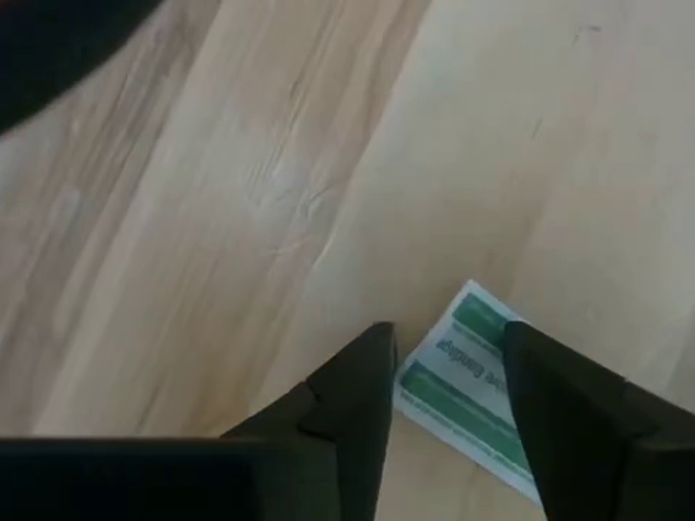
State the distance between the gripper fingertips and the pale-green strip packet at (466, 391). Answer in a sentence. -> Right now, the pale-green strip packet at (466, 391) is 1.4 cm from the gripper tips.
